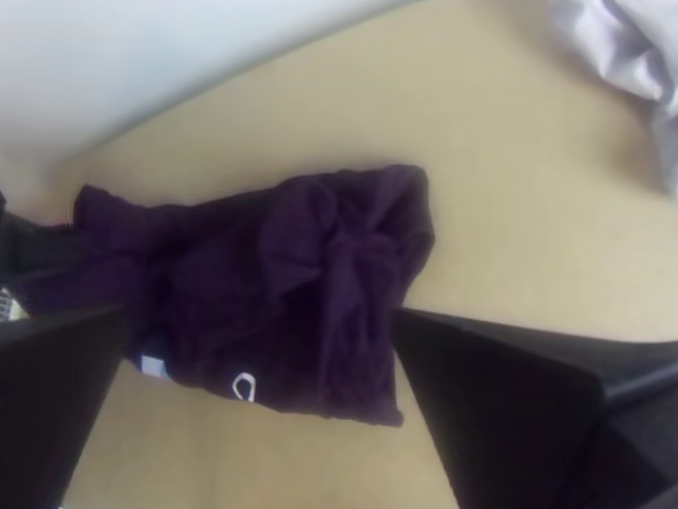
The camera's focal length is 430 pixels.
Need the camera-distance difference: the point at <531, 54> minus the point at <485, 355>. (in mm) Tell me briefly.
By about 271 millimetres.

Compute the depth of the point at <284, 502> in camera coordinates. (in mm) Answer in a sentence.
The point at <284, 502> sits about 323 millimetres away.

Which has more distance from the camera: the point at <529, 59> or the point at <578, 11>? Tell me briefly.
the point at <529, 59>

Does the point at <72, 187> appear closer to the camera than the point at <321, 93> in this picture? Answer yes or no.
no

